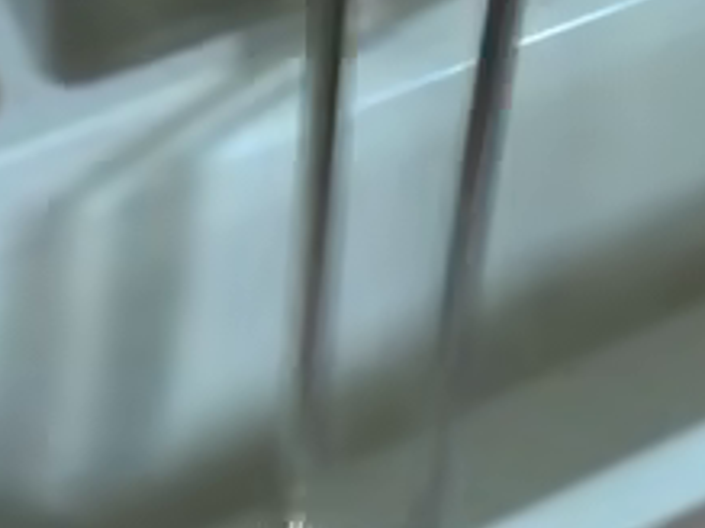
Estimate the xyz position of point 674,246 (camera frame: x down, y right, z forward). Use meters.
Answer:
(-0.004, 0.077, 0.245)

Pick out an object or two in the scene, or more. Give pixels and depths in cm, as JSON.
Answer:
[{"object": "thin metal utensil", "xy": [317, 233], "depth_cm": 23.3}]

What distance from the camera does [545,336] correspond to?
0.24 meters

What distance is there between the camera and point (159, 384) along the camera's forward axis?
229mm

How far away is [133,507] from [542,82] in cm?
13.1

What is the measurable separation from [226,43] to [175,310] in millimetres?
68

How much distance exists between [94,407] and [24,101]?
0.243 ft

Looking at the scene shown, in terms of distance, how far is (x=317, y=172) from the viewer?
0.763 ft

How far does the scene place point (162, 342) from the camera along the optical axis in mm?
229

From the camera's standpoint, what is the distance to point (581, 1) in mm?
240

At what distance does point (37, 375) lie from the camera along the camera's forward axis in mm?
225

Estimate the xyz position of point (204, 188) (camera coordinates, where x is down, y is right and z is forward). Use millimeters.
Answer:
(-16, -31, 229)

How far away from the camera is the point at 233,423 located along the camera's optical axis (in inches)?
9.10

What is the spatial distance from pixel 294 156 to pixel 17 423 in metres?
0.08

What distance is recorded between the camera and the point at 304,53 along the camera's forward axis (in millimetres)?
231
